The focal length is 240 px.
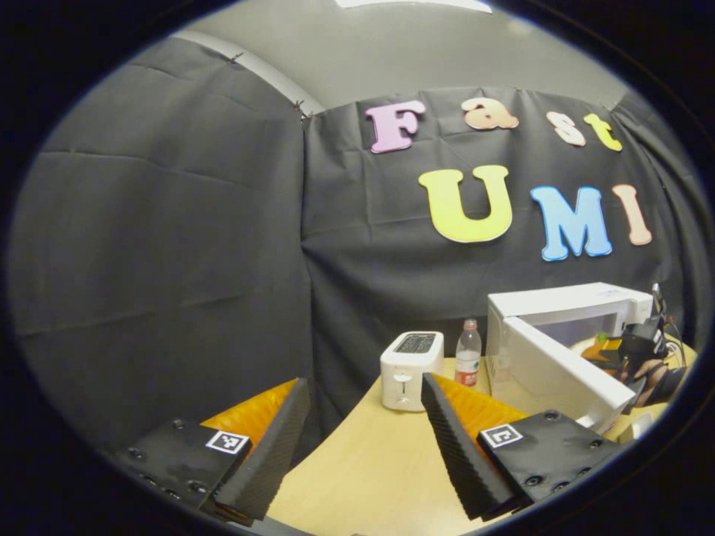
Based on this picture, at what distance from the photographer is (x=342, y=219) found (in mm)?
948

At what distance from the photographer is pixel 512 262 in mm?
737

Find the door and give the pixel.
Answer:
[554,368]

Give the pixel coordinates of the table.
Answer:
(360,476)

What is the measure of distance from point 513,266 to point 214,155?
1.121 metres

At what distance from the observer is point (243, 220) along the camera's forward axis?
704mm

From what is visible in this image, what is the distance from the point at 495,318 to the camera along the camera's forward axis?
0.520 m

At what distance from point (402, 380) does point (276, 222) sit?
2.364 feet

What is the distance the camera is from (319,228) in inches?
38.09

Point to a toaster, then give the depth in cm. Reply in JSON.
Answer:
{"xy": [411, 368], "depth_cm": 47.6}

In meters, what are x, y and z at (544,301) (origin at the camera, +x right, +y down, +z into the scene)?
(0.487, 0.095, 0.474)

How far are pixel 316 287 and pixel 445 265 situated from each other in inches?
20.23

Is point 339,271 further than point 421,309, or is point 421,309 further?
point 339,271

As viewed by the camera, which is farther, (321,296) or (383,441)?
(321,296)

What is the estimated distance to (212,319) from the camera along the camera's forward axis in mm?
560

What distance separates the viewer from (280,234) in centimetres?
84.4

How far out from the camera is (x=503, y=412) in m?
0.076

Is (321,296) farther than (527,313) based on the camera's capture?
Yes

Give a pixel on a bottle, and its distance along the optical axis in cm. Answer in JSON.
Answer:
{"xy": [468, 351], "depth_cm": 52.9}

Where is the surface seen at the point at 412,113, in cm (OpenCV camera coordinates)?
(26.8, -87.6, 93.0)

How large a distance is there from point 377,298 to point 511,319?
537 mm
